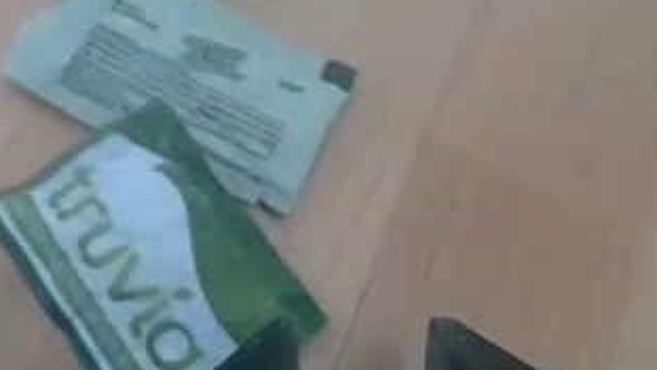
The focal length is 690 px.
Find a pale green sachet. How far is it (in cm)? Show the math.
Position in the image: (136, 43)
Endpoints: (51, 7), (318, 148)
Size in pixels = sqrt((318 - 51)^2 + (148 - 7)^2) = 302 px
Real size ≈ 5.9 cm
Depth = focal length * real size / size in pixels = 690 * 5.9 / 302 = 13.5 cm
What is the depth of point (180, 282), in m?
0.118
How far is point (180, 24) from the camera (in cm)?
13.3
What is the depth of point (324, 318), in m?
0.120
